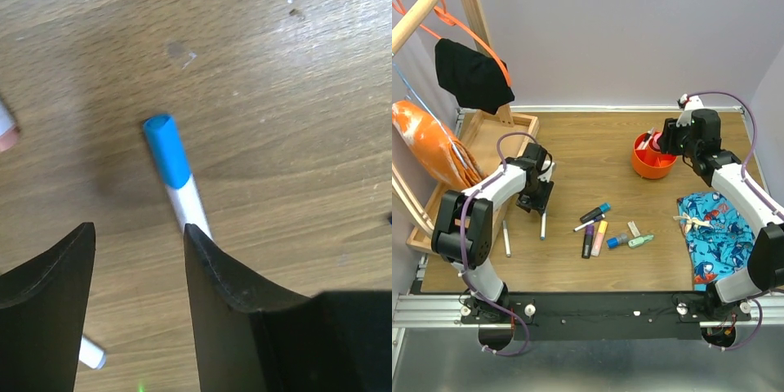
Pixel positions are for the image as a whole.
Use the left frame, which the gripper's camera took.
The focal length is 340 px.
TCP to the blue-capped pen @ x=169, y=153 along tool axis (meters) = 0.019
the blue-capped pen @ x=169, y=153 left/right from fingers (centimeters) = right 1.3
